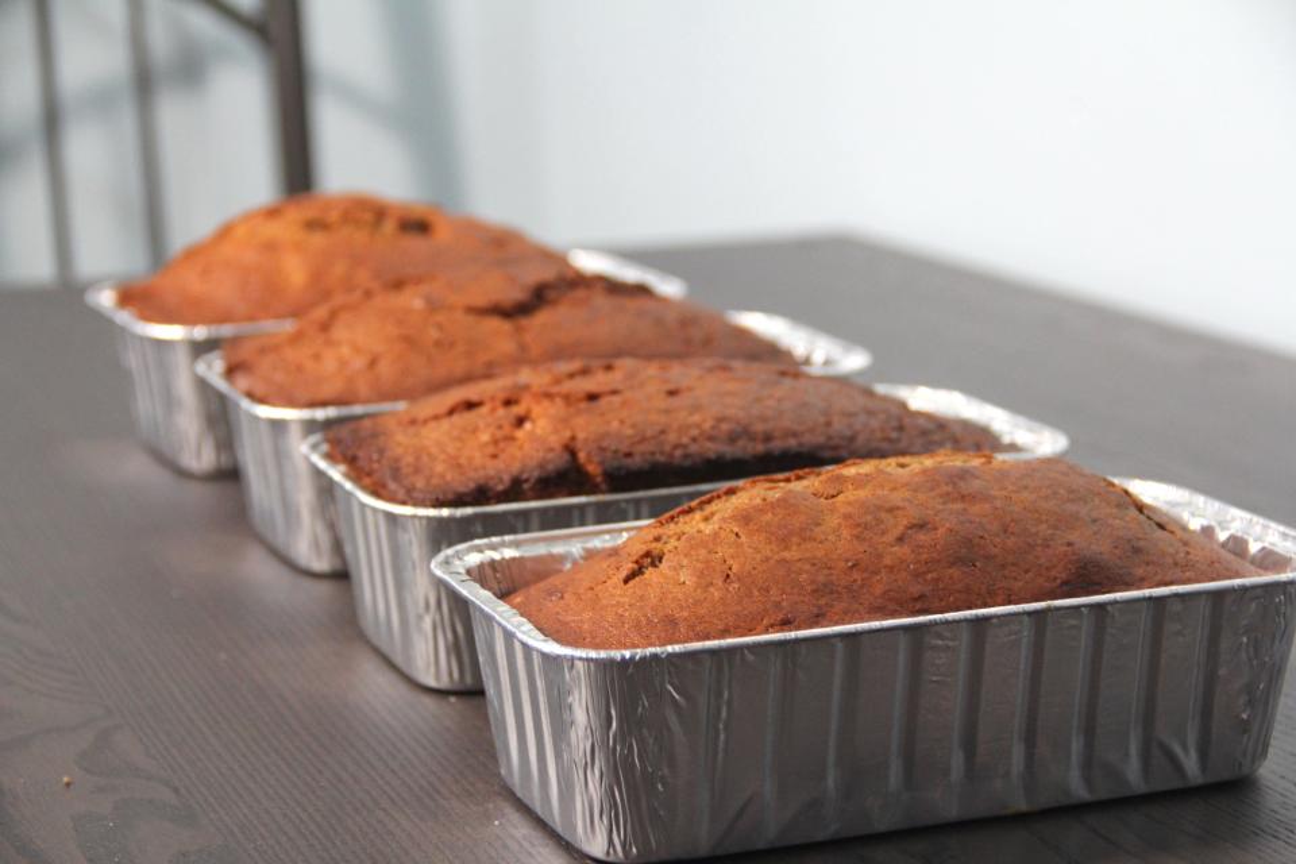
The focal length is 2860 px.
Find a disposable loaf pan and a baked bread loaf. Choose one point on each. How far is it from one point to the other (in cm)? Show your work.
Disposable loaf pan: pixel (431, 531), depth ≈ 86.8 cm
Baked bread loaf: pixel (868, 551), depth ≈ 76.0 cm
Gap in the image plane ≈ 12.5 cm
Depth gap = 86.8 − 76.0 = 10.8 cm
Total distance = √(gap in the image plane² + depth gap²) = √(12.5² + 10.8²) = 16.5 cm
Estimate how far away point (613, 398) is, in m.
0.931
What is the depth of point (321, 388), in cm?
101.6
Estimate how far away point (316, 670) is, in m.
0.891
